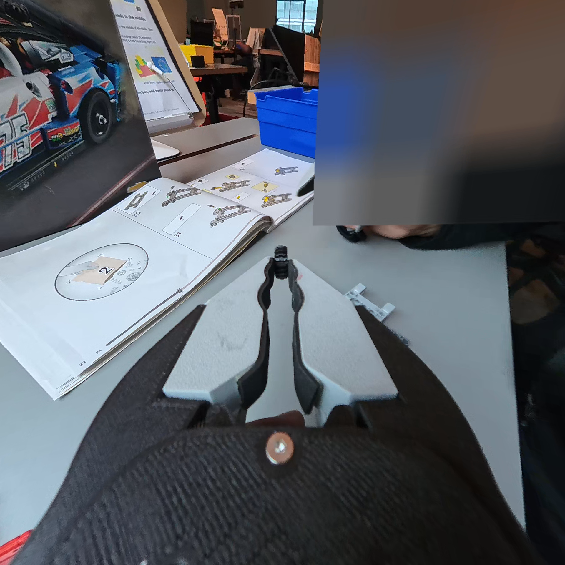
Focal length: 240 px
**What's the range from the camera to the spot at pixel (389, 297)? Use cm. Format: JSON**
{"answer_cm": 24.7}

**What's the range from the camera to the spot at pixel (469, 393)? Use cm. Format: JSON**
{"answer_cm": 18.1}

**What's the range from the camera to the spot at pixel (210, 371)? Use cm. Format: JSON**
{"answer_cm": 7.0}

